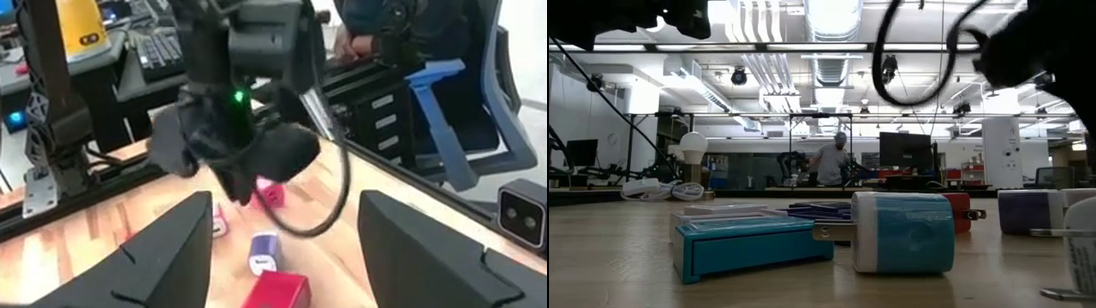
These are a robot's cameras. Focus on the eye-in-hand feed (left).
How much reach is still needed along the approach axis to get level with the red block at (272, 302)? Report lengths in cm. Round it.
Close to 21 cm.
